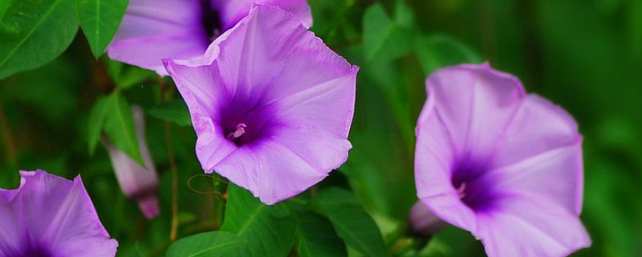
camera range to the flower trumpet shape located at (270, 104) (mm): 528
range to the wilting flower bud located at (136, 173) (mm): 584
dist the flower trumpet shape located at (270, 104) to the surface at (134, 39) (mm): 53
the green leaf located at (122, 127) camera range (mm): 562
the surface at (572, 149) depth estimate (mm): 600
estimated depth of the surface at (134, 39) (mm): 525
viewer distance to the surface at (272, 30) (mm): 512
